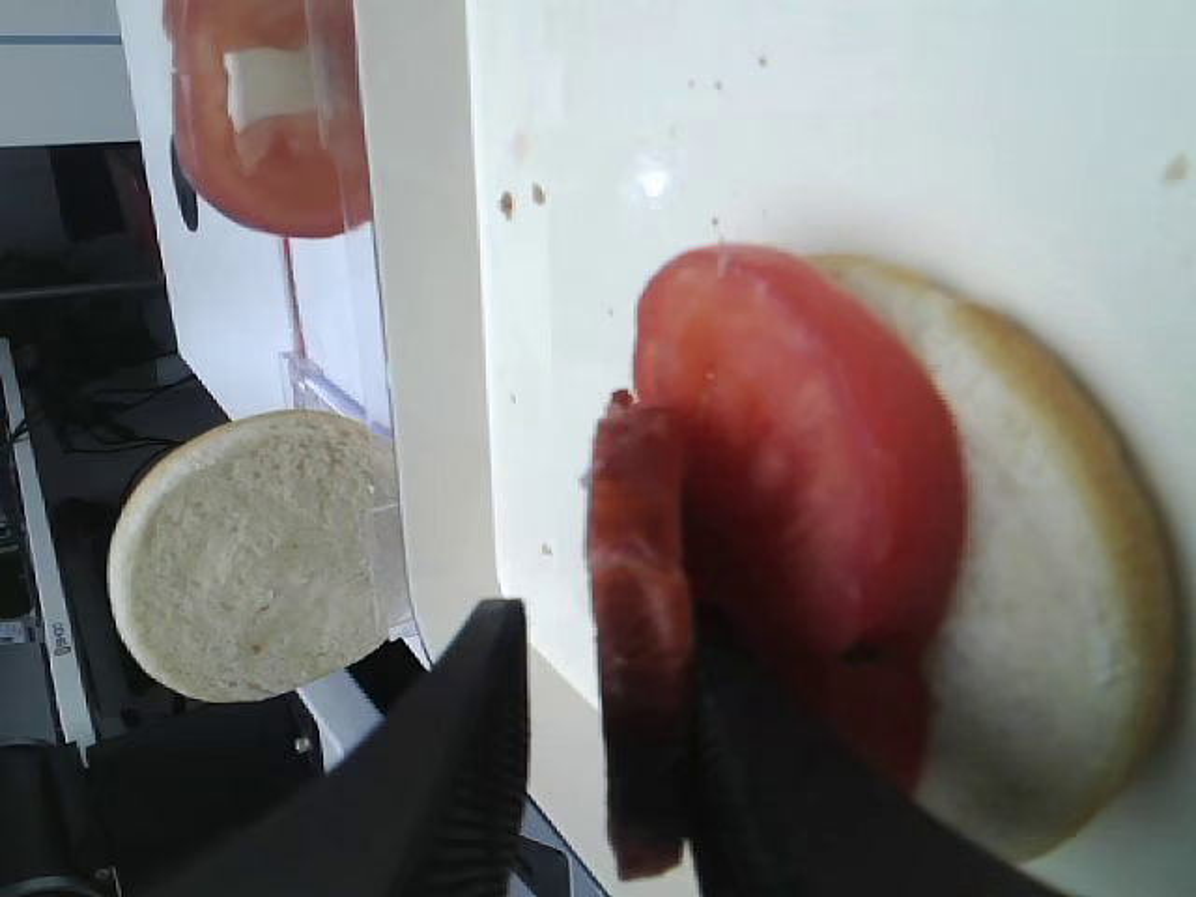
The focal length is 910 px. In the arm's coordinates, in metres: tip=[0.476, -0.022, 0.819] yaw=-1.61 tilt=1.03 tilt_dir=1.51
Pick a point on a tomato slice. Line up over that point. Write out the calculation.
Tomato slice: pixel (301, 182)
Going straight down, the gripper lands at: (856, 580)
Error right in the picture ≈ -0.158 m
Error up in the picture ≈ 0.047 m
Picture right, in the arm's axes = (cos(yaw), sin(yaw)) = (cos(-1.61), sin(-1.61)) = (-0.039, -0.999)
Picture up, in the arm's axes = (-sin(yaw), cos(yaw)) = (0.999, -0.039)
Move = error right * picture right + error up * picture up = -0.158 * (-0.039, -0.999) + 0.047 * (0.999, -0.039) = (0.053, 0.156) m
Target = tip + move = (0.476, -0.022) + (0.053, 0.156) = (0.529, 0.134) m
Distance to move = sqrt(0.053^2 + 0.156^2) = 0.165 m
Lined up to begin with (within 0.02 m)? 0.165 >= 0.02, so no
